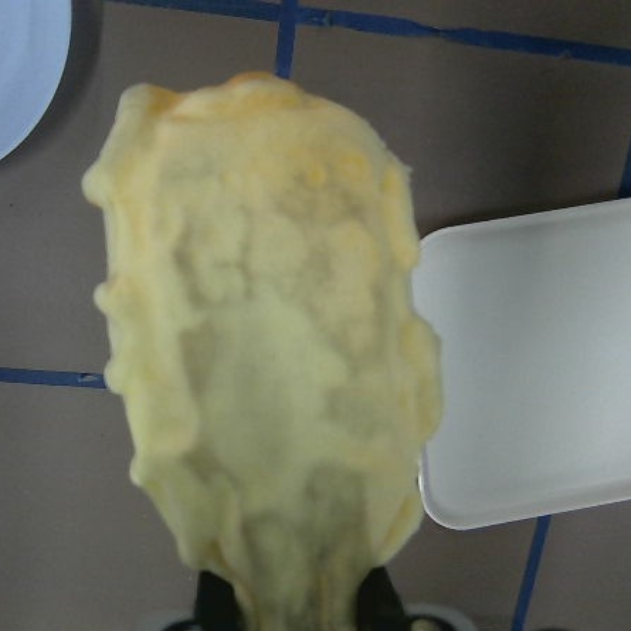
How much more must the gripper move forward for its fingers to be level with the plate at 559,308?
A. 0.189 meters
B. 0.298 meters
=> B. 0.298 meters
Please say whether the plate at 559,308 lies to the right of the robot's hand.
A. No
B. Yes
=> B. Yes
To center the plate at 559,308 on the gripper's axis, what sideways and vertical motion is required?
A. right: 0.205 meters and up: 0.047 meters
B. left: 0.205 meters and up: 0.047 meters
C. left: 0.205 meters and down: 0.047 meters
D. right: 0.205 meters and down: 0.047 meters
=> A. right: 0.205 meters and up: 0.047 meters
